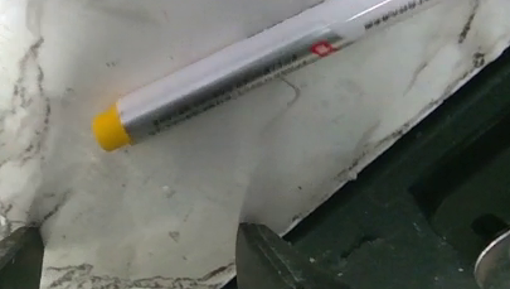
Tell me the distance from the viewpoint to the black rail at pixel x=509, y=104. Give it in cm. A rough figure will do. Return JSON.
{"answer_cm": 14}

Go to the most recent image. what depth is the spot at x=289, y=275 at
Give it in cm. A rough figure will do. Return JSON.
{"answer_cm": 11}

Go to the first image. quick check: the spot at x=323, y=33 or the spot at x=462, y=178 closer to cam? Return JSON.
{"answer": "spot at x=323, y=33"}

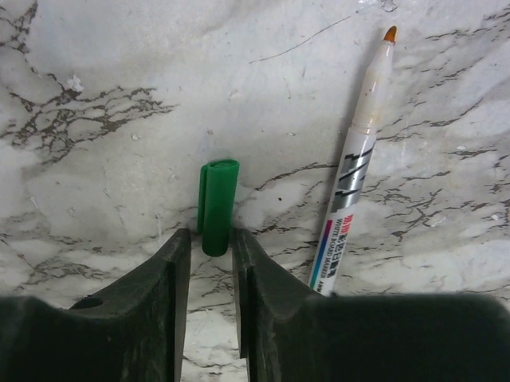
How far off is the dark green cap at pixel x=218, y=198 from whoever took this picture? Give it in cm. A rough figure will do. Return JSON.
{"answer_cm": 14}

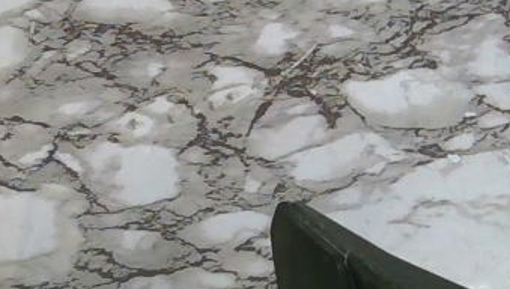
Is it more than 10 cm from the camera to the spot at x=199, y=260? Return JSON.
{"answer": true}

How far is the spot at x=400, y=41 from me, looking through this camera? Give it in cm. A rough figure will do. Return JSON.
{"answer_cm": 24}

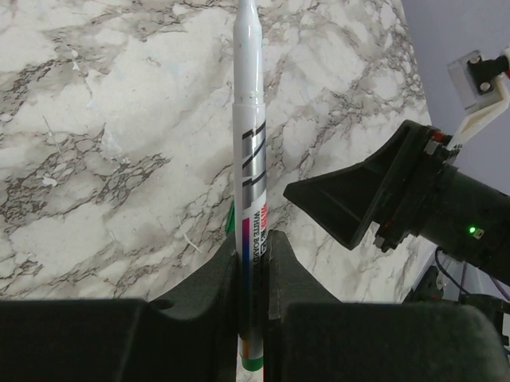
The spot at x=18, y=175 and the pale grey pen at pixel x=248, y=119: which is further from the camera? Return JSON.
{"answer": "spot at x=18, y=175"}

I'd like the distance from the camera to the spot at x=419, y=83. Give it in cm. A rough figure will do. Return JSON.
{"answer_cm": 64}

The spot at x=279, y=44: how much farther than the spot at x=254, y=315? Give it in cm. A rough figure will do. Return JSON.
{"answer_cm": 29}

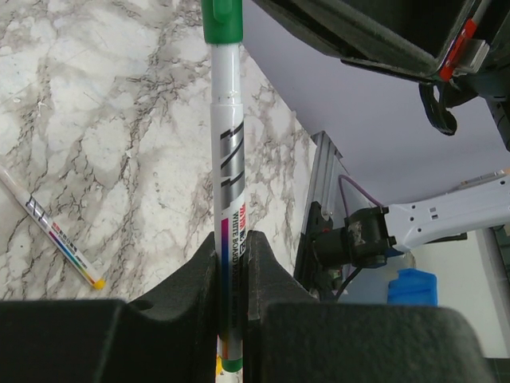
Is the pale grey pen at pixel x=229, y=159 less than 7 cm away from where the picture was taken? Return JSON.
{"answer": false}

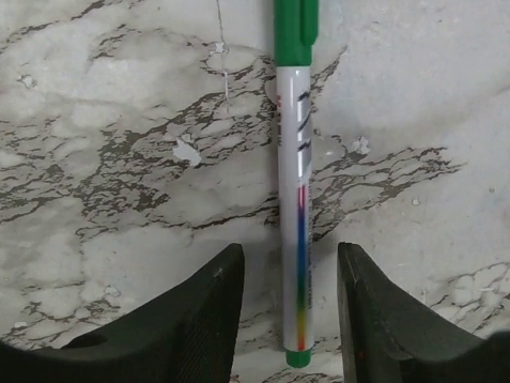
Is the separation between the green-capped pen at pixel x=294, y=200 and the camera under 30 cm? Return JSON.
{"answer": true}

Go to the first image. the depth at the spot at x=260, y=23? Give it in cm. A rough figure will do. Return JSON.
{"answer_cm": 12}

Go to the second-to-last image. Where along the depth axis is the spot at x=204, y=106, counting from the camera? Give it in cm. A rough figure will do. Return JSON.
{"answer_cm": 50}

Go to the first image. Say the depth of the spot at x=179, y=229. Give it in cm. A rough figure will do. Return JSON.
{"answer_cm": 15}

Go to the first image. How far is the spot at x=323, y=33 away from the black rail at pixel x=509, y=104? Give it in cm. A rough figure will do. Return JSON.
{"answer_cm": 5}

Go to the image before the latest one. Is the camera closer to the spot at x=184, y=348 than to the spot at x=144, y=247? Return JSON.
{"answer": true}

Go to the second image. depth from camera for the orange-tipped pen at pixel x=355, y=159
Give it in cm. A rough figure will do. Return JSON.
{"answer_cm": 13}

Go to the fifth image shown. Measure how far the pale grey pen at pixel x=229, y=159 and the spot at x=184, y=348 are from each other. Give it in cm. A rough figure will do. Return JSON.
{"answer_cm": 5}

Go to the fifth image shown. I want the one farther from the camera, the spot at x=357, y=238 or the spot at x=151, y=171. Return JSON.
{"answer": "spot at x=357, y=238"}

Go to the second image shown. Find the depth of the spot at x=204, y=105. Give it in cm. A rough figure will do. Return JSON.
{"answer_cm": 13}

